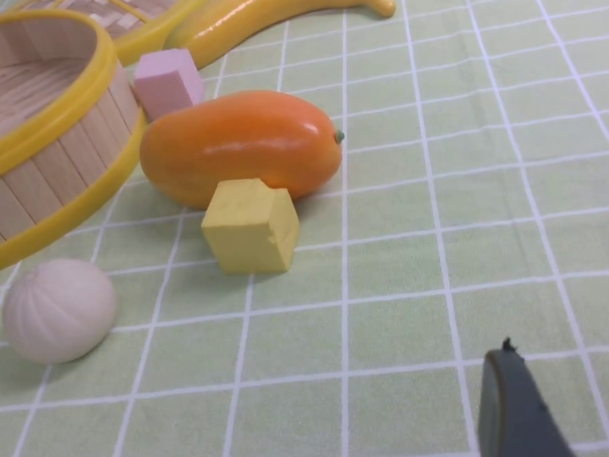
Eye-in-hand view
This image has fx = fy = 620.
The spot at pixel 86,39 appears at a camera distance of 435 millimetres.
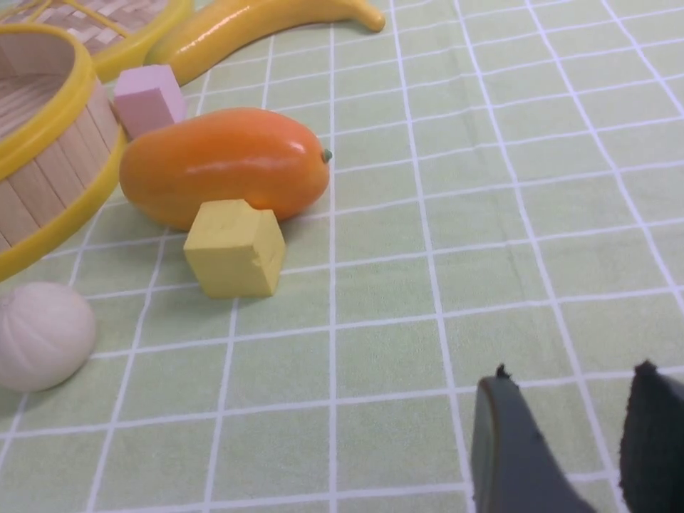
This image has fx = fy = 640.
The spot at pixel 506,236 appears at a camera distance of 314 millimetres.
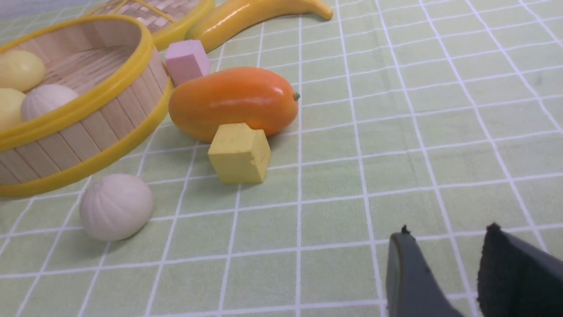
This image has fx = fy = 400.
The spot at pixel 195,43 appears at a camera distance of 425 millimetres.
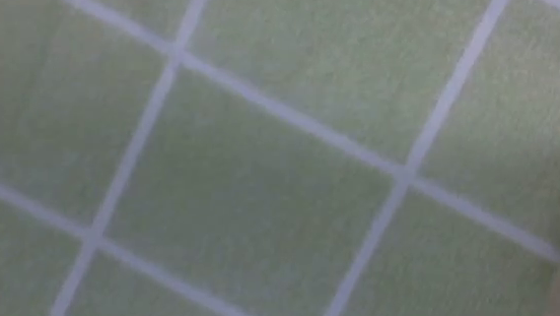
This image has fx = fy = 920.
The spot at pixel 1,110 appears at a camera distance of 183 millimetres.
